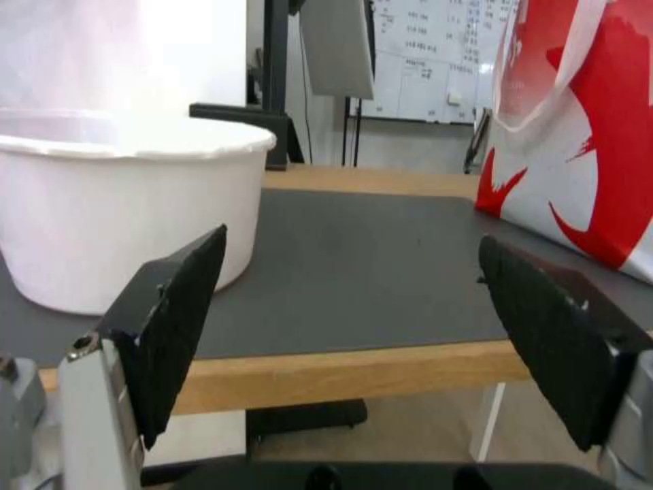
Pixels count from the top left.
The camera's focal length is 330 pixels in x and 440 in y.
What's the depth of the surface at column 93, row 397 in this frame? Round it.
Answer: The camera is 3 in from the surface at column 93, row 397.
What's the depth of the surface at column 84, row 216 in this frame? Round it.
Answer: The camera is 8 in from the surface at column 84, row 216.
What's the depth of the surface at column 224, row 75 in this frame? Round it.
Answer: The camera is 30 in from the surface at column 224, row 75.
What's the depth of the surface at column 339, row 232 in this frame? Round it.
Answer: The camera is 17 in from the surface at column 339, row 232.
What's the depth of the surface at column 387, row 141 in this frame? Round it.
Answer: The camera is 128 in from the surface at column 387, row 141.
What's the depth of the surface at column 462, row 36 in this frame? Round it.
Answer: The camera is 116 in from the surface at column 462, row 36.
